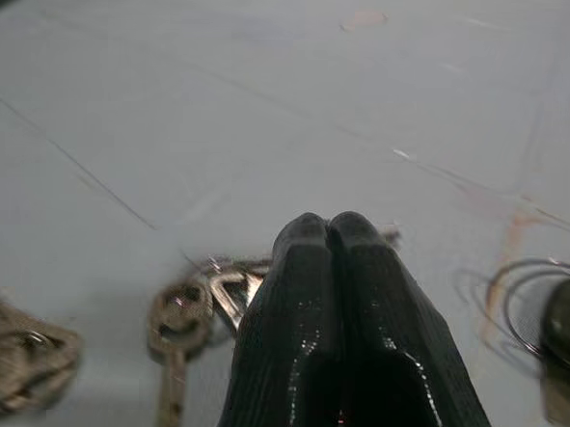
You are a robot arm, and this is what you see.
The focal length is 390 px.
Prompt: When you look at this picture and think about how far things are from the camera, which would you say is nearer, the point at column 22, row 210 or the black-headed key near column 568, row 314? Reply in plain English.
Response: Between the point at column 22, row 210 and the black-headed key near column 568, row 314, the one that comes first in depth is the black-headed key near column 568, row 314.

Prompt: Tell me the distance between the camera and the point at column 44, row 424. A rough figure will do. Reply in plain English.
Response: In camera coordinates, the point at column 44, row 424 has a depth of 10 centimeters.

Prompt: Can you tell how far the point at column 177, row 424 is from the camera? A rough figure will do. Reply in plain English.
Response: The depth of the point at column 177, row 424 is 10 centimeters.

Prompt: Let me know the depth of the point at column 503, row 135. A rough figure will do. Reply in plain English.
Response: The point at column 503, row 135 appears at a camera distance of 18 centimeters.

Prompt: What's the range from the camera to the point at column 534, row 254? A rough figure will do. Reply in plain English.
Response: The z-distance from the camera to the point at column 534, row 254 is 13 centimeters.

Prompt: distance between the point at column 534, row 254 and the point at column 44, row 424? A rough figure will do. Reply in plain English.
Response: Between the point at column 534, row 254 and the point at column 44, row 424, the distance is 15 centimeters.

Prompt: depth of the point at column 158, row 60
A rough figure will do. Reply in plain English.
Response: Seen from the camera, the point at column 158, row 60 lies at a depth of 28 centimeters.

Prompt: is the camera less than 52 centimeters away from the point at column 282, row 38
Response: yes

